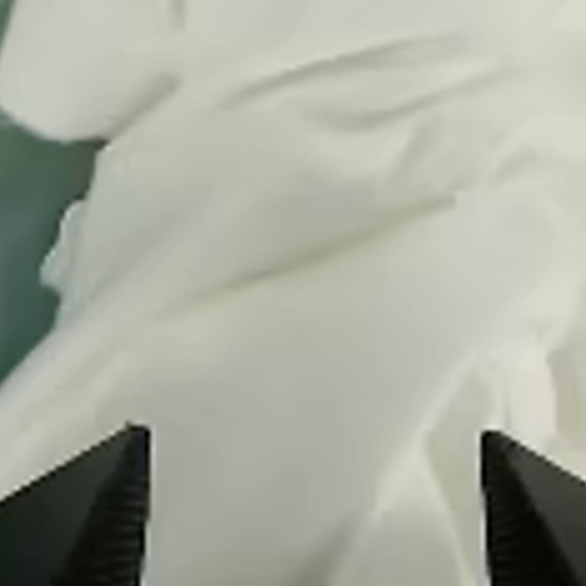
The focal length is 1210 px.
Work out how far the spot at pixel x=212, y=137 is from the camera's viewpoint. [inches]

About 10.6 inches.

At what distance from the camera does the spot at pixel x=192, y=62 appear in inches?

About 10.3 inches.

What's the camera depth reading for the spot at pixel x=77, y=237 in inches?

About 10.0 inches.

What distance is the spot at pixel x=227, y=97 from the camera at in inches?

About 10.6 inches.

